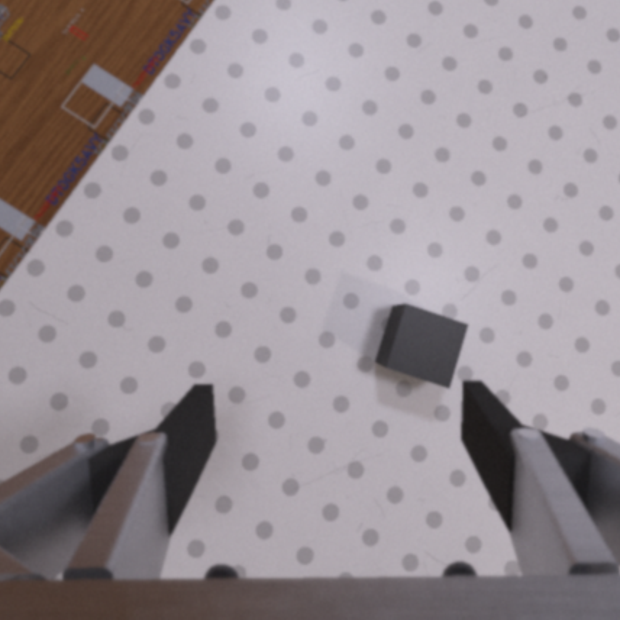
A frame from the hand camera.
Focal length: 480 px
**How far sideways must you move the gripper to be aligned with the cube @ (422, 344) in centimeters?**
Right 6.1 centimetres.

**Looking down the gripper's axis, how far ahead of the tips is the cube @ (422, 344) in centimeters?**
Roughly 18.2 centimetres.

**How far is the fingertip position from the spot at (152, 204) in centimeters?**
Roughly 28.6 centimetres.

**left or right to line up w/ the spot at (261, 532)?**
Left.

